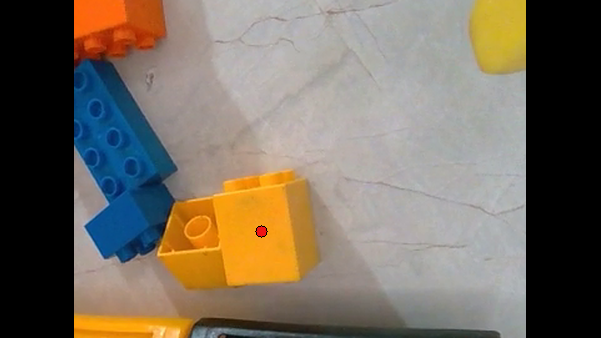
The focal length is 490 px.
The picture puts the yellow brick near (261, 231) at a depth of 19 cm.
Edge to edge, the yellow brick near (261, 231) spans 4 cm.
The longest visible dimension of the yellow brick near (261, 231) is 7 cm.
